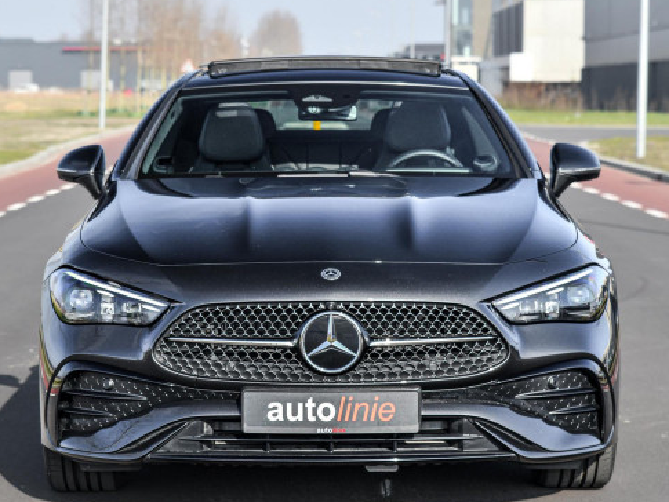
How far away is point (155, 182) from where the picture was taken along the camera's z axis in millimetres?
5711

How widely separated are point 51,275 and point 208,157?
1421 millimetres

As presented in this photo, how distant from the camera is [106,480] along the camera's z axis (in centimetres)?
496

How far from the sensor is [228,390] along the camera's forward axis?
445 cm

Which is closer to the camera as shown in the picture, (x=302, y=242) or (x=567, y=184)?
(x=302, y=242)

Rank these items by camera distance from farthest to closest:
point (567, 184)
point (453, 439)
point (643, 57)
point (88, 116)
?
1. point (88, 116)
2. point (643, 57)
3. point (567, 184)
4. point (453, 439)

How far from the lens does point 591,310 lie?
15.2 feet

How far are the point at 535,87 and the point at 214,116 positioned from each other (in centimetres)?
7391

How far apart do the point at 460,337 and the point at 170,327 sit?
85cm

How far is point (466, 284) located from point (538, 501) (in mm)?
869

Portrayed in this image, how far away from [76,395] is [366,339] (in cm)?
89

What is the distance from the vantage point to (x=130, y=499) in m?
4.95

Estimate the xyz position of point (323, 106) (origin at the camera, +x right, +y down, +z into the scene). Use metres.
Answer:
(-0.05, -0.61, 6.47)

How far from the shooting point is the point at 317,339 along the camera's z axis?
4.44m

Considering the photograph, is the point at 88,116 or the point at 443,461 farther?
the point at 88,116

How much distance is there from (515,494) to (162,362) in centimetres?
131

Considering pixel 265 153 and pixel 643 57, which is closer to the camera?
pixel 265 153

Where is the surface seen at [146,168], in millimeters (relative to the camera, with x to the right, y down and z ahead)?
(-730, -319, 5976)

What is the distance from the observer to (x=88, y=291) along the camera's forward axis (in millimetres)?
4600

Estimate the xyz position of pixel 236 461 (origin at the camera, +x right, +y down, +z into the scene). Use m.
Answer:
(-0.28, 0.61, 4.46)

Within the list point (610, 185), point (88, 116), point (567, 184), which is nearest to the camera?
point (567, 184)

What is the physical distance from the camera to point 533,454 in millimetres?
4546

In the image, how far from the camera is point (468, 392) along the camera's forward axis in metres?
4.48
